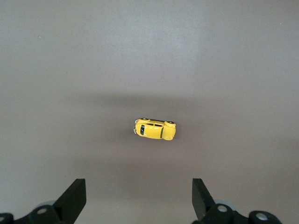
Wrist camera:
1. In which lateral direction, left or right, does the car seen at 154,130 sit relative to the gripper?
right
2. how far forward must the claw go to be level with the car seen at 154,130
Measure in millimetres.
290 mm
